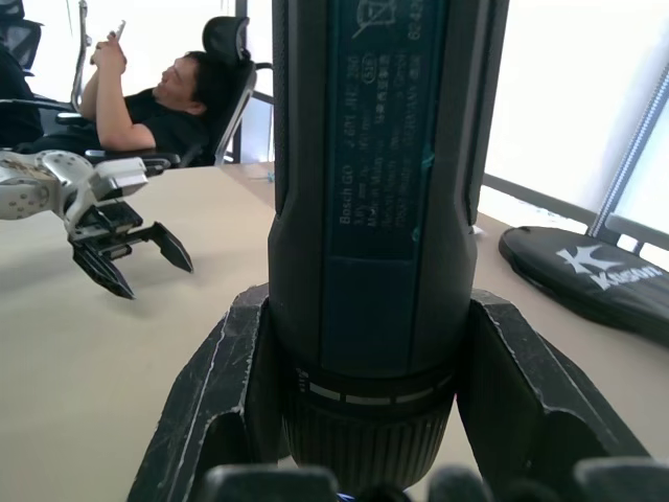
Q1. Taking 100 cm as the threshold, is point 543,268 beyond it from the camera?
A1. No.

Q2. Please estimate how far point 404,447 lies from point 307,182. Round it. Tell me briefly.
A2. Around 5 cm.

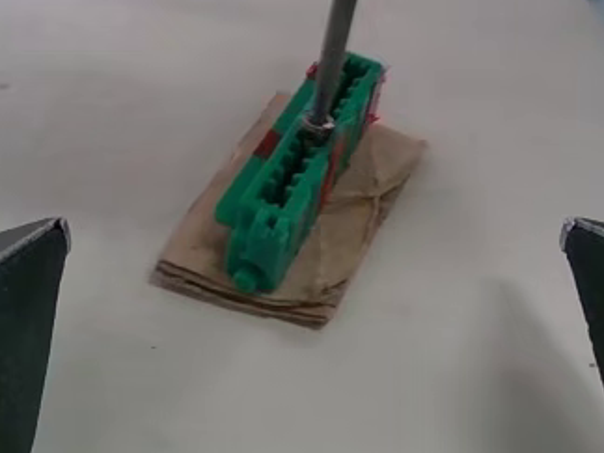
Q3. Taking 7.3 cm as the threshold, is the small green ribbed block near 302,172 beyond it from the camera?
A3. Yes.

Q4. Please estimate how far the brown scrap near 358,243 lies from the small green ribbed block near 302,172. Round it. Tell me briefly.
A4. Around 2 cm.

